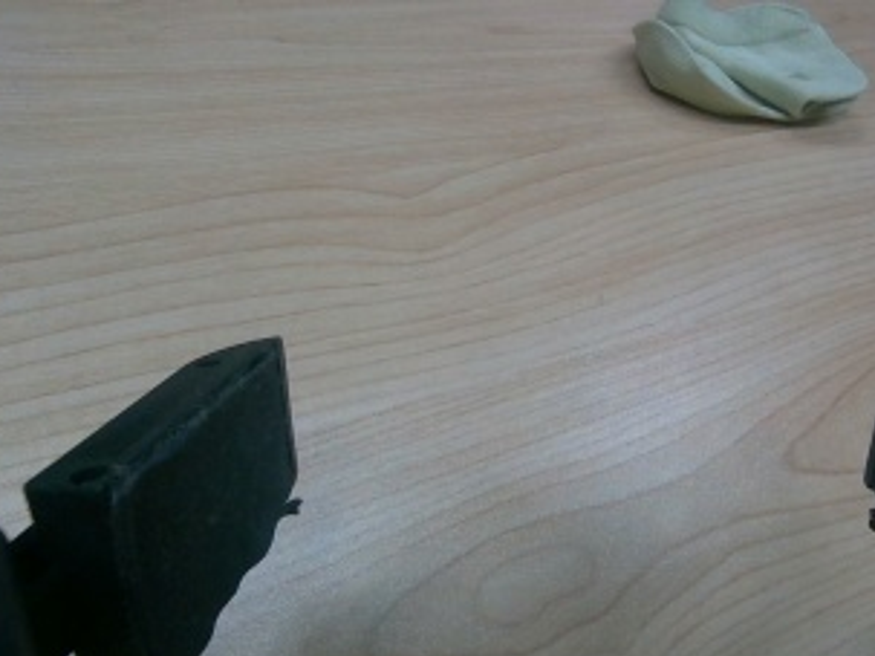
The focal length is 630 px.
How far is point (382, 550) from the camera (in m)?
0.118
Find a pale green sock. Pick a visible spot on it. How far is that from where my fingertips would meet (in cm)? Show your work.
Where the fingertips would meet: at (576, 388), depth ~ 11.4 cm
Pale green sock: at (746, 62), depth ~ 26.0 cm
Ahead = object depth - fingertip depth = 26.0 - 11.4 = 14.6 cm
Right of the fingertips ~ 8.4 cm
Down from the fingertips ~ -12.7 cm
Total distance = sqrt(ahead**2 + right**2 + down**2) = sqrt(14.6**2 + 8.4**2 + (-12.7)**2) = 21.1 cm
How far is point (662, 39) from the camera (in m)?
0.247
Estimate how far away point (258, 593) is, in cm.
11.0
